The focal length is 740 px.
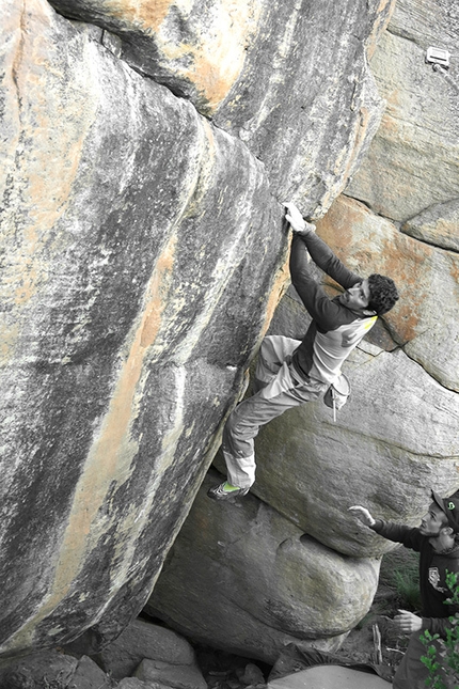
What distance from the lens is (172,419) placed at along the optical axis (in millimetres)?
5172

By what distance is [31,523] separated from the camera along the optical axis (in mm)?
4434

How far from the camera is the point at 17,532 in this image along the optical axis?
4340mm

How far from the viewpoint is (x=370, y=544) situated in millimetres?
7320

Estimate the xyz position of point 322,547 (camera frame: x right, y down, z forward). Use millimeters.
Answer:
(957, 2078, 7570)

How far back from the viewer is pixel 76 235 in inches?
141

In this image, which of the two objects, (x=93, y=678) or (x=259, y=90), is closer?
(x=259, y=90)

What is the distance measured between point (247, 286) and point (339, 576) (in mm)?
3551

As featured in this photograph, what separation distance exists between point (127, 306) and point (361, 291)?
69.3 inches

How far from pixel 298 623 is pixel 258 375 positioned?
120 inches

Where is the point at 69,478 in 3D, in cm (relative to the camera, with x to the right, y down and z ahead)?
(-98, 82, 454)

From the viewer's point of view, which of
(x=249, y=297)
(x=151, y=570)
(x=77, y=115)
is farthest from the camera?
(x=151, y=570)

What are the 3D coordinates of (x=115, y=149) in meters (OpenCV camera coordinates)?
(-0.54, -0.93, 3.51)

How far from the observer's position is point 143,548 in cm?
597

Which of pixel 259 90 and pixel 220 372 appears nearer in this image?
pixel 259 90

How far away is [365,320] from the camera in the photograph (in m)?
5.27

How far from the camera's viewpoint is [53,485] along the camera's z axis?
443 centimetres

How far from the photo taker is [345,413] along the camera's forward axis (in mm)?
6852

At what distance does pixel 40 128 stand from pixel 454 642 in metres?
4.20

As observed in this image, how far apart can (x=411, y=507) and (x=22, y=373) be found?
4.38 m

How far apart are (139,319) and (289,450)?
3206 millimetres

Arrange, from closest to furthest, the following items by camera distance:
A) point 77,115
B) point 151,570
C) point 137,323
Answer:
1. point 77,115
2. point 137,323
3. point 151,570
